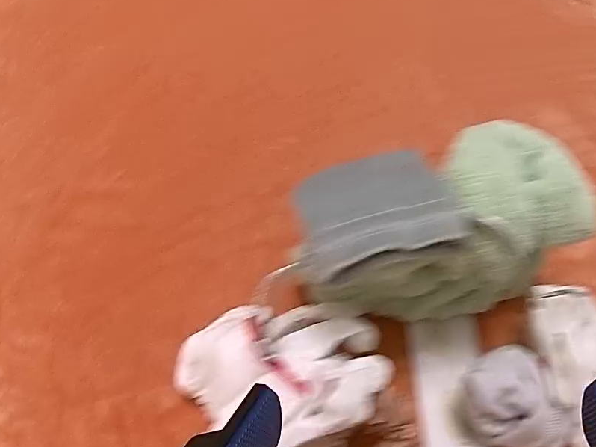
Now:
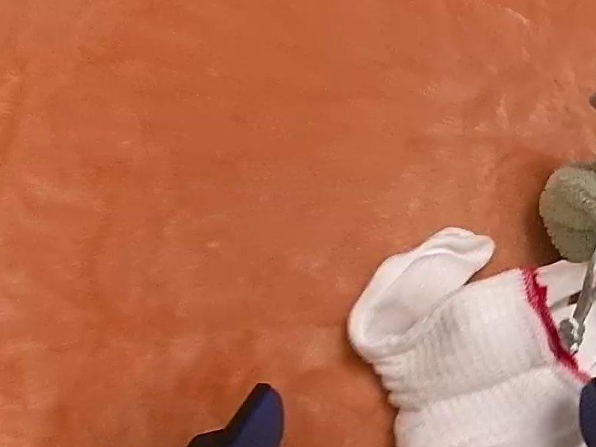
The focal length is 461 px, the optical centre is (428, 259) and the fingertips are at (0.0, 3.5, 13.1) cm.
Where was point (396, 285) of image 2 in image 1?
[195, 349]
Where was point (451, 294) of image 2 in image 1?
[213, 345]
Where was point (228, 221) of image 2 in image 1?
[113, 336]
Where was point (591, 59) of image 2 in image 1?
[355, 146]
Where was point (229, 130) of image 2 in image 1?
[108, 284]
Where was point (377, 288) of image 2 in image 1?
[185, 354]
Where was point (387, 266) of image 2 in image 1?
[190, 340]
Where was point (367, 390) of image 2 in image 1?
[197, 414]
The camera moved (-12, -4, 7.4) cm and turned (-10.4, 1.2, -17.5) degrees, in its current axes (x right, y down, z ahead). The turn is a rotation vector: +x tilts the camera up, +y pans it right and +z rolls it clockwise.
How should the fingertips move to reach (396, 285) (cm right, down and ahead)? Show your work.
Match in image 1: (195, 349)
Lens distortion: too large to triangulate
Depth by eye: about 14.2 cm
Right of the camera = (x - centre x) * depth / focal length = (396 - 428) * 14.2 / 461 = -1.0 cm
Down from the camera = (y - centre y) * depth / focal length = (285 - 259) * 14.2 / 461 = 0.8 cm
Offset = (right, down, depth) - fingertips = (-1.0, 0.8, 14.2) - (0.0, 3.5, 13.1) = (-1.0, -2.7, 1.1) cm
Between the fingers? no
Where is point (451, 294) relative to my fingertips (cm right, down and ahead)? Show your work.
Match in image 1: (213, 345)
Lens distortion: too large to triangulate
Depth by eye: about 13.6 cm
Right of the camera = (x - centre x) * depth / focal length = (451 - 428) * 13.6 / 461 = 0.7 cm
Down from the camera = (y - centre y) * depth / focal length = (294 - 259) * 13.6 / 461 = 1.0 cm
Offset = (right, down, depth) - fingertips = (0.7, 1.0, 13.6) - (0.0, 3.5, 13.1) = (0.7, -2.5, 0.5) cm
Between the fingers? no
